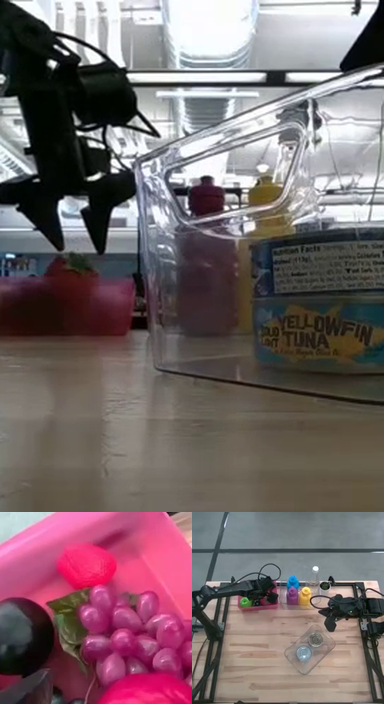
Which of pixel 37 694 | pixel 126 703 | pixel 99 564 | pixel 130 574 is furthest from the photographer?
pixel 130 574

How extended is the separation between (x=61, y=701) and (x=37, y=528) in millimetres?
117

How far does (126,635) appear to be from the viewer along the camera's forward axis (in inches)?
6.58

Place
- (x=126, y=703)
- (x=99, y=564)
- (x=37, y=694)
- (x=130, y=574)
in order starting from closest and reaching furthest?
(x=37, y=694) < (x=126, y=703) < (x=99, y=564) < (x=130, y=574)

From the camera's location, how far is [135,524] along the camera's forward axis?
207 millimetres

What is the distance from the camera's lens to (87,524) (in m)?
0.20

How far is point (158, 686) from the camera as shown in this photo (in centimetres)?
13.3

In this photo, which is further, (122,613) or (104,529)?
(104,529)

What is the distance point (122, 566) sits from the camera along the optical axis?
234mm

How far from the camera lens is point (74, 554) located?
0.21m

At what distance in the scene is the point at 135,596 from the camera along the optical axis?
0.654ft

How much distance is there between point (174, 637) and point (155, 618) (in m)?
0.02

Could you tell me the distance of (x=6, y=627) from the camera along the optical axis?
7.07 inches

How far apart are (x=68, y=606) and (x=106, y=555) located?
4.8 cm

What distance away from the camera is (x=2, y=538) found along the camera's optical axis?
1268 millimetres

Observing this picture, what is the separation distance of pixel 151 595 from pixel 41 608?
0.257 ft

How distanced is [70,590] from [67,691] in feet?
0.27

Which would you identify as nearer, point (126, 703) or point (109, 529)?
point (126, 703)

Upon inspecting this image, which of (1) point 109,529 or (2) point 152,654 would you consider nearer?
(2) point 152,654

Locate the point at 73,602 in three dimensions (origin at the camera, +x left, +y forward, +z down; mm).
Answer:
(16, 197, -3)

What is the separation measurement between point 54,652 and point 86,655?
0.05 metres

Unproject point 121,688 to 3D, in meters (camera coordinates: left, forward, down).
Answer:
(-0.013, 0.136, 0.042)

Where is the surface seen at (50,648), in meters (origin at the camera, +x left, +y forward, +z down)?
(0.033, 0.195, 0.030)
